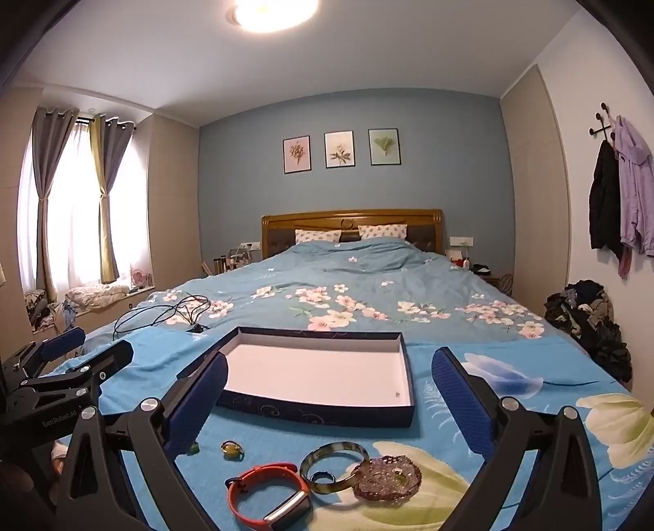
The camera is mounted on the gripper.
**Question:** Report the depth value at pixel (382, 159). No need to be exact.
**Answer:** 2.2 metres

**Question:** need distance pixel (175, 119) to pixel (445, 337)
No need to be exact.
**Answer:** 3.3 metres

**Question:** Tell me the distance from the viewpoint to pixel (527, 306). No need to be exact.
**Answer:** 1.8 metres

**Question:** What is the distance between the camera and pixel (240, 351)? No need to be exact.
**Answer:** 0.4 metres

**Question:** Depth-wise, which is further back, pixel (445, 337) or pixel (139, 150)?
**Answer:** pixel (139, 150)

